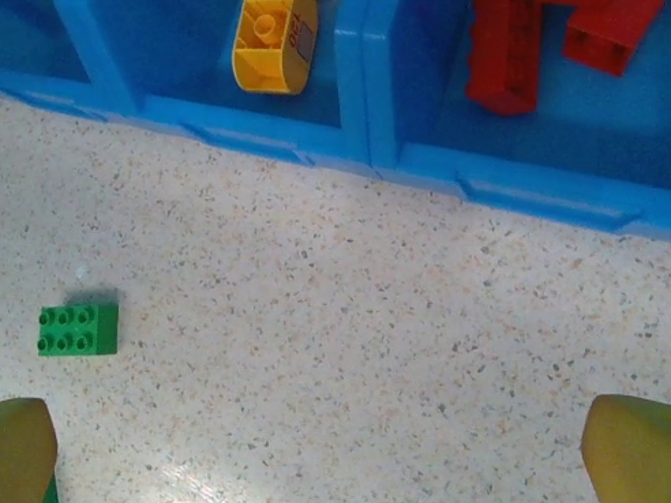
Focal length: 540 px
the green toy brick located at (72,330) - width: 3.0cm
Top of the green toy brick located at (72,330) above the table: 2.3cm
